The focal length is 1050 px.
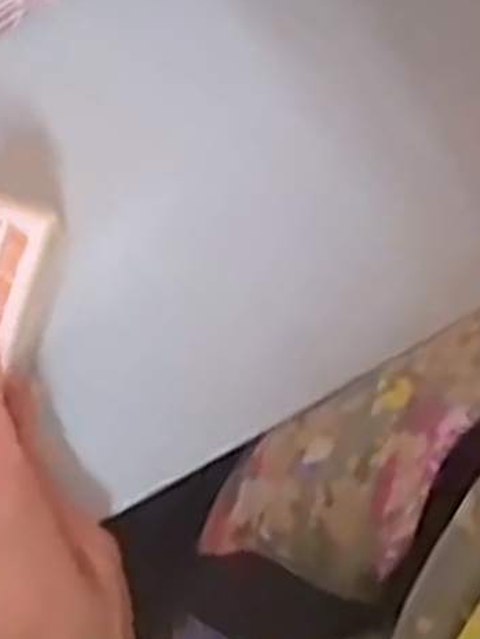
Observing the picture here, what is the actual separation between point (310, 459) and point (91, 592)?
8.1 cm

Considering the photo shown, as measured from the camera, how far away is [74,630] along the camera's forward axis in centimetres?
29.7

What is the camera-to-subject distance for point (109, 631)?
1.008 feet

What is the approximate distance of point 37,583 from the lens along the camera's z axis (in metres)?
0.286

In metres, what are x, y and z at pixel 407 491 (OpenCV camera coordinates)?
(0.048, 0.049, 0.311)

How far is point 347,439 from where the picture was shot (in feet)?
1.107

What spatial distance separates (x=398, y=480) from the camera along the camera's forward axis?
31.4 cm

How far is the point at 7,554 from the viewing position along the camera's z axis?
280 mm

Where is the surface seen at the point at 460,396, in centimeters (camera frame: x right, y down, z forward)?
(6.4, 2.2, 31.5)

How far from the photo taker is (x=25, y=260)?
29.5 cm

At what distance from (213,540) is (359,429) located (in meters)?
0.062

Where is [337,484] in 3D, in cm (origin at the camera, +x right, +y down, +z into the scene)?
(2.9, 4.9, 32.7)

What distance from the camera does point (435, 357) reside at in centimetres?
34.5

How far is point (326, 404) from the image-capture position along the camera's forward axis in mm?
356
